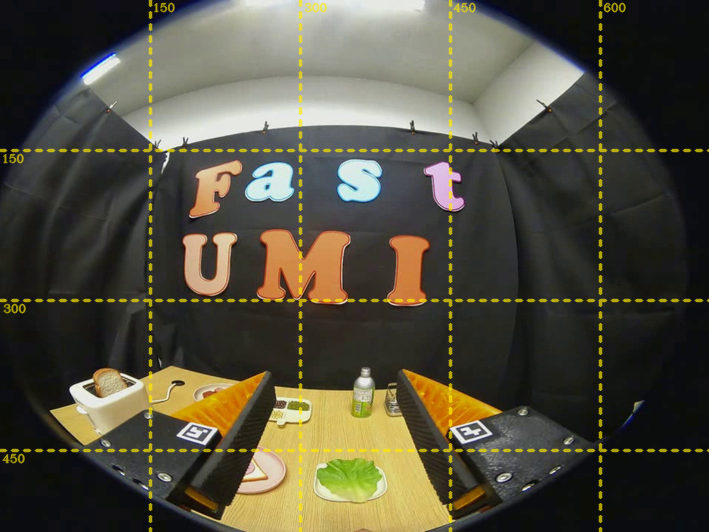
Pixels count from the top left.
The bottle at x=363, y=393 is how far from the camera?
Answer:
23.1 in.
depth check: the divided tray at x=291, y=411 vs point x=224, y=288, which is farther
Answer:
Point x=224, y=288.
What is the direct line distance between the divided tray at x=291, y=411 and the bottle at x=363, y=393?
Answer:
9.4 in.
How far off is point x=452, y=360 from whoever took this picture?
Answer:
34.9 in.
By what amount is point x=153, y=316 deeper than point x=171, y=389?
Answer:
13.8 in.
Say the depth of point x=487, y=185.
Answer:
40.7 in.
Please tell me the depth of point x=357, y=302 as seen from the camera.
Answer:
36.4 in.
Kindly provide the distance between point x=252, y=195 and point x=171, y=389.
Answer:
39.2 in.
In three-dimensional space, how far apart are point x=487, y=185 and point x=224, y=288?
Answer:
53.9 in.
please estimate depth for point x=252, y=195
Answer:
39.4 in.
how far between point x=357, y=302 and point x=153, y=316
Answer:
41.4 in.
